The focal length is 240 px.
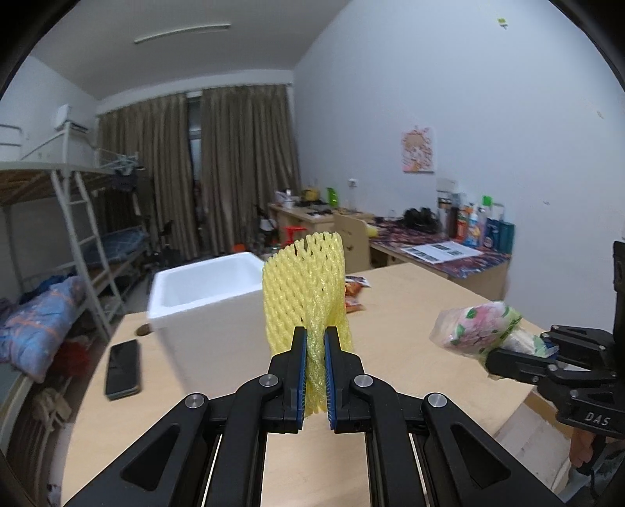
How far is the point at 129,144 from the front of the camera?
2.456m

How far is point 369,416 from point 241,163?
3.781 m

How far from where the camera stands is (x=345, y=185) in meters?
2.351

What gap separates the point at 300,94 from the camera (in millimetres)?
2943

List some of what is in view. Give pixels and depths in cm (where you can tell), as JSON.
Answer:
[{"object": "white foam box", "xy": [207, 289], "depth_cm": 38.5}, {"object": "yellow foam net", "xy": [303, 289]}, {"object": "cartoon poster", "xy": [418, 149], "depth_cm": 133.6}]

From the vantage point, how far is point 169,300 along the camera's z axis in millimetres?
308

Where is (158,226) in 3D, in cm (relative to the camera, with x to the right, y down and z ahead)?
(-237.1, -69.1, 305.6)

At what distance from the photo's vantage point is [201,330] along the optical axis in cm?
24.2

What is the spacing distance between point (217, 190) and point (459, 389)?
366.8cm

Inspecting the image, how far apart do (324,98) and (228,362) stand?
3.010m

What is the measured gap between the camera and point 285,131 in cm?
331.9

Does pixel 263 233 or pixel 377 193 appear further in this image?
pixel 263 233

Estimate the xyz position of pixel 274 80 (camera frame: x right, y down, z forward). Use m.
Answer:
(-0.655, -3.120, 2.965)

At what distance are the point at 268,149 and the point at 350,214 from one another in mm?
2198

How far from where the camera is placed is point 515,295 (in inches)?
34.92

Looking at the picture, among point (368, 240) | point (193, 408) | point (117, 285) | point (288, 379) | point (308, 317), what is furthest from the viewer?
point (117, 285)

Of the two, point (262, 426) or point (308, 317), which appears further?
point (308, 317)

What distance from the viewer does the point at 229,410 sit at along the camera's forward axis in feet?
0.221
